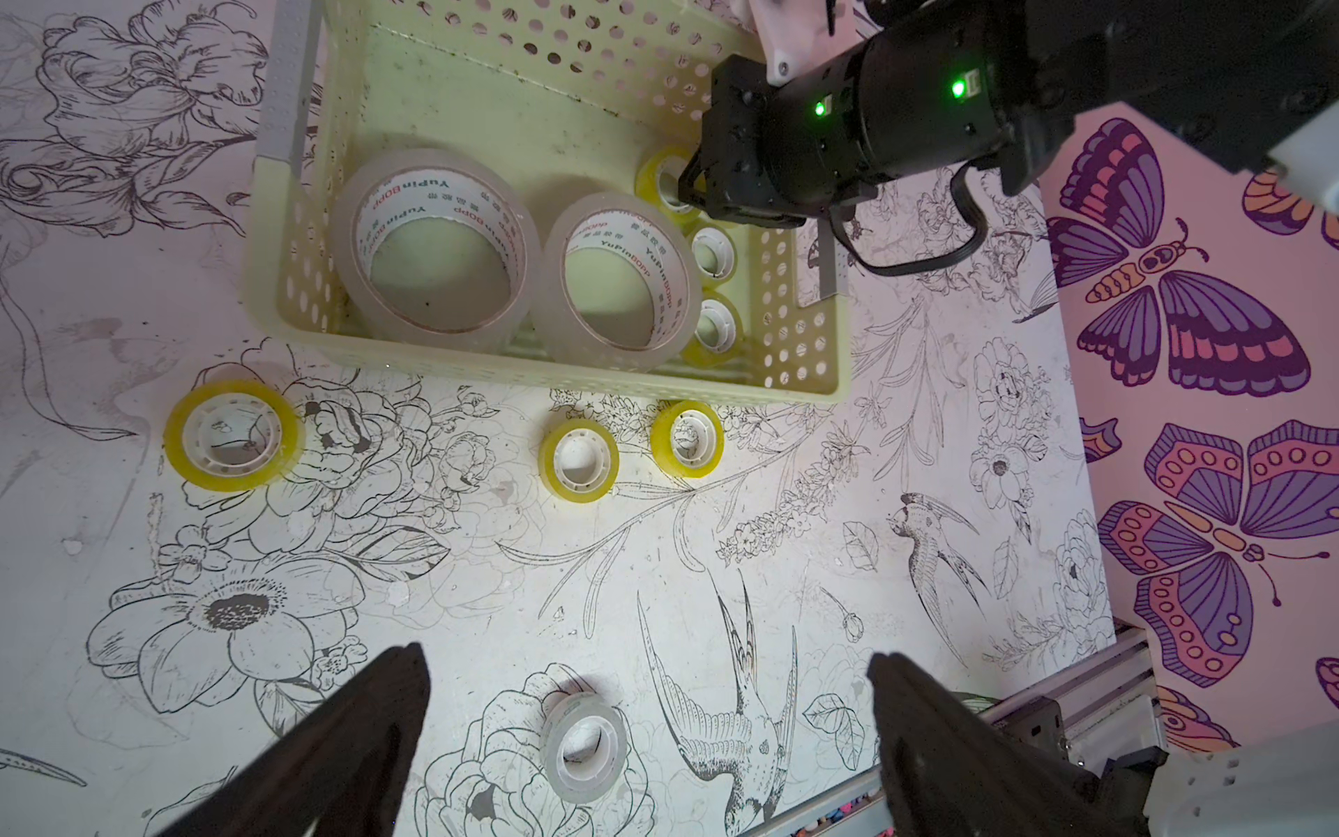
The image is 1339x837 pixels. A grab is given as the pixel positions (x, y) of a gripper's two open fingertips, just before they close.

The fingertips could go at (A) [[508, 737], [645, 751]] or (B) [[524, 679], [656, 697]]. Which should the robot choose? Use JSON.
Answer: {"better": "A", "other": "slips"}

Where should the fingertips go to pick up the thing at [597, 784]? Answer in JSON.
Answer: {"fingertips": [[529, 791], [628, 697]]}

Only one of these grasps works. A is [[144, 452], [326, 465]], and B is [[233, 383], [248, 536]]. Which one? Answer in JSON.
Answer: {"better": "A", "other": "blocked"}

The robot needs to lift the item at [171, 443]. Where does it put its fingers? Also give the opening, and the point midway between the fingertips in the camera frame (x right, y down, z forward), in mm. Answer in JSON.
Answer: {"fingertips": [[175, 372], [299, 503]], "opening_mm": 77, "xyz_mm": [-195, 13, 223]}

